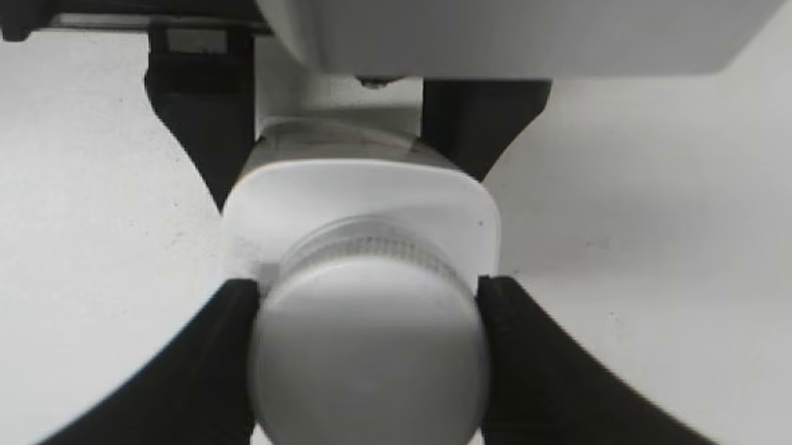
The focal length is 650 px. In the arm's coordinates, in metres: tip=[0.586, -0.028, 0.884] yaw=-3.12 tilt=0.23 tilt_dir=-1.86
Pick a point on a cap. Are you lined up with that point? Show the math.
Cap: at (371, 388)
Going straight down, the gripper lands at: (370, 329)
Offset right in the picture ≈ -0.002 m
Offset up in the picture ≈ 0.001 m
Picture right, in the arm's axes = (cos(yaw), sin(yaw)) = (cos(-3.12), sin(-3.12)) = (-1.000, -0.022)
Picture up, in the arm's axes = (-sin(yaw), cos(yaw)) = (0.022, -1.000)
Move = offset right · picture right + offset up · picture up = -0.002 · (-1.000, -0.022) + 0.001 · (0.022, -1.000) = (0.002, -0.001) m
Goal = tip + move = (0.586, -0.028) + (0.002, -0.001) = (0.588, -0.029) m
Distance to move = √(0.002² + (-0.001)²) = 0.002 m
Lined up (within 0.02 m)? 0.002 < 0.02, so yes
